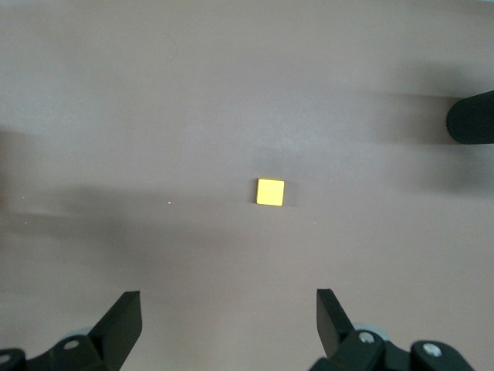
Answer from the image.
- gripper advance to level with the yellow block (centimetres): 42.5
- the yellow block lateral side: right
